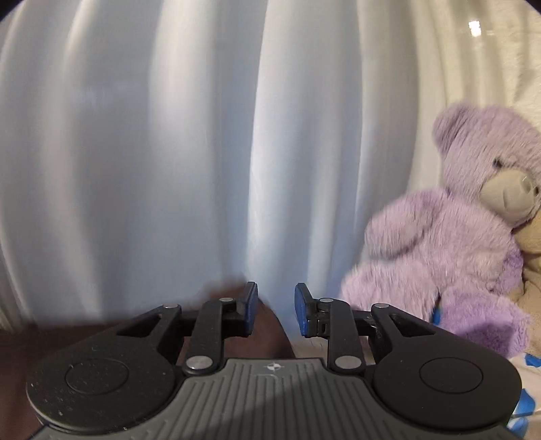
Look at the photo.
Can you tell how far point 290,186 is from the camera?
33.5 centimetres
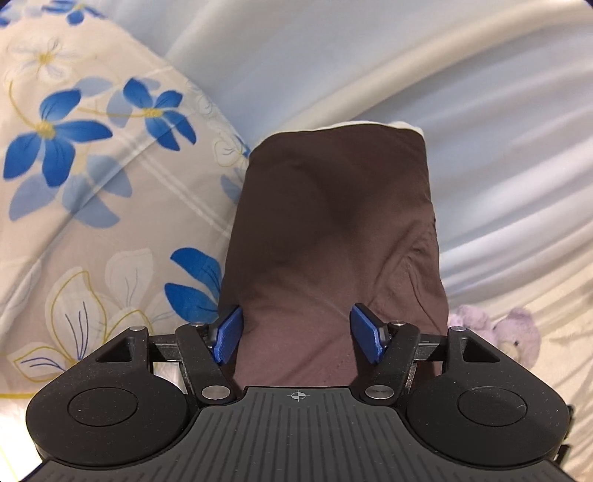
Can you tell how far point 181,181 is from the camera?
22.4 centimetres
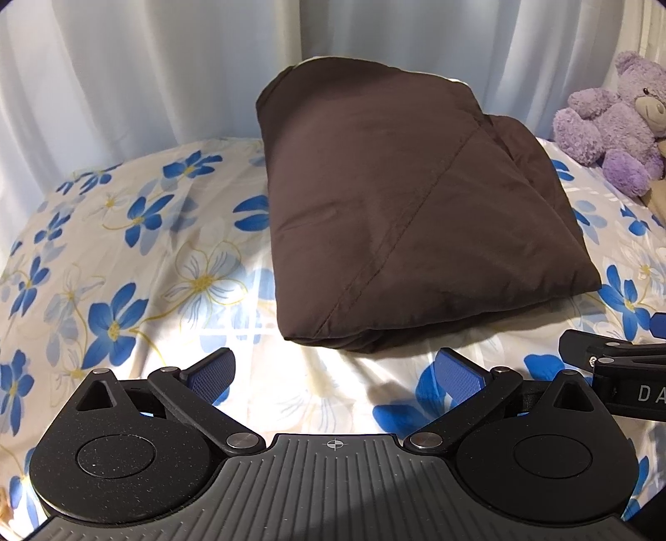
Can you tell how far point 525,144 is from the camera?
28.1 centimetres
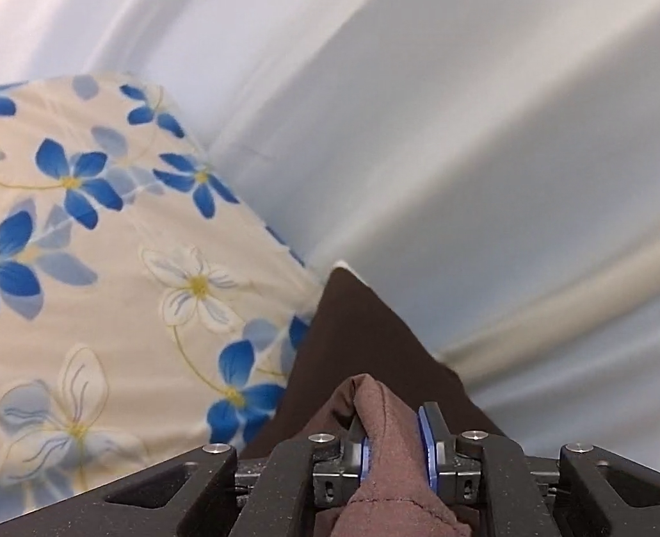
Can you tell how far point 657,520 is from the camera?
5.4 centimetres
